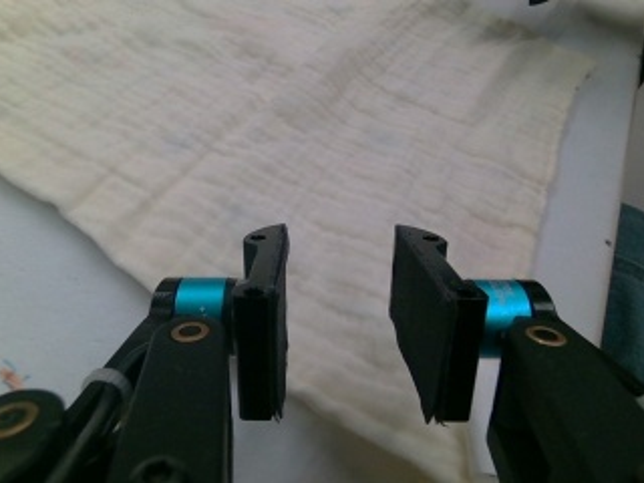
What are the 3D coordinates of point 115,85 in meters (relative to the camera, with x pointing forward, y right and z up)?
(0.199, -0.097, 0.073)

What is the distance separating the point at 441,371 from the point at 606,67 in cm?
31.5

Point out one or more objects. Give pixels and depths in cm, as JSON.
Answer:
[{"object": "cloth", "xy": [274, 131], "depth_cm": 19.9}]

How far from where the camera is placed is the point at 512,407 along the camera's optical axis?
7.2 centimetres

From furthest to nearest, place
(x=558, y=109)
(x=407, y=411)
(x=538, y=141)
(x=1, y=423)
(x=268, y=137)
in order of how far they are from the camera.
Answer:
(x=558, y=109) > (x=538, y=141) > (x=268, y=137) > (x=407, y=411) > (x=1, y=423)

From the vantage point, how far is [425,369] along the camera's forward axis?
0.274ft

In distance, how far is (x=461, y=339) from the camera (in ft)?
0.245

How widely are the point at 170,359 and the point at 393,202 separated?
0.139m

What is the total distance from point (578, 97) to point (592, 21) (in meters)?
0.126

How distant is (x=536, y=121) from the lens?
246mm

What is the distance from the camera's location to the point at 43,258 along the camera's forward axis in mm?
140

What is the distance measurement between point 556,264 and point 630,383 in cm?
13.2

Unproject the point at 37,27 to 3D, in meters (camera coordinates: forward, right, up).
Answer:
(0.216, -0.147, 0.111)

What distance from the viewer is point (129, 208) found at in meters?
0.158

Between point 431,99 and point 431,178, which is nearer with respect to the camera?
point 431,178

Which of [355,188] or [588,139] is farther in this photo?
[588,139]

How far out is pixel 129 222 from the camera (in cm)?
15.5

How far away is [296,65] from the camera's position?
9.28 inches
